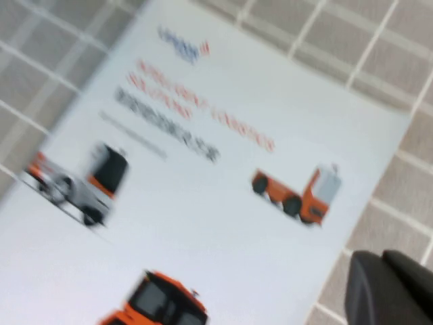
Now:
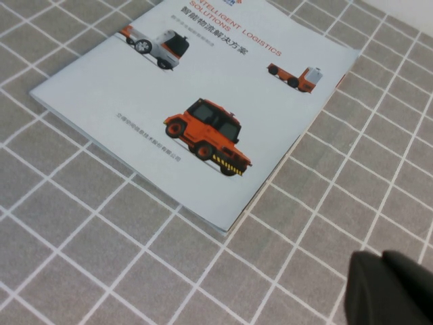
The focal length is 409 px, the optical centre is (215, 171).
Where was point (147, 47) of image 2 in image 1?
[65, 189]
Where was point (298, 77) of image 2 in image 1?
[301, 192]
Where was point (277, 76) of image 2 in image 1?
[267, 195]
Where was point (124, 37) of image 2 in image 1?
[34, 180]
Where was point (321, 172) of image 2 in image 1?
out of view
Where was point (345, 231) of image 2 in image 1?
out of view
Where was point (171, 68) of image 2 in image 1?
[101, 220]
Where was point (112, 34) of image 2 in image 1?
[20, 171]
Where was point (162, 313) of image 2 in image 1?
out of view
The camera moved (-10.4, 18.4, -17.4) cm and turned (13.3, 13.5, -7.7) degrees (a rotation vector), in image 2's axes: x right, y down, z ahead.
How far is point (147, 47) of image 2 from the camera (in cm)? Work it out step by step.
Same point in image 1: (65, 189)
Lens distortion: small
With the camera's turn undone = (65, 189) rotated by (-13.3, -13.5, 7.7) degrees = (-74, 265)
Parallax in x = -74 − 147 = -221 px
Pixels from centre = -74 − 215 = -289 px
Depth = (focal length × move right − pixels from centre × move ahead) ÷ parallax = (409 × (-10.4) − (-289) × (-17.4)) ÷ (-221) = (-4253.6 − 5028.6) ÷ (-221) = -9282.2 ÷ (-221) = 42.0 cm
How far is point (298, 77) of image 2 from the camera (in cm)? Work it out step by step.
Same point in image 1: (301, 192)
Lens distortion: small
With the camera's turn undone = (301, 192) rotated by (-13.3, -13.5, 7.7) degrees = (195, 294)
Parallax in y = 294 − 77 = 217 px
Pixels from centre = 294 − 171 = 123 px
Depth = (focal length × move down − pixels from centre × move ahead) ÷ parallax = (409 × 18.4 − 123 × (-17.4)) ÷ 217 = (7525.6 − (-2140.2)) ÷ 217 = 9665.8 ÷ 217 = 44.5 cm
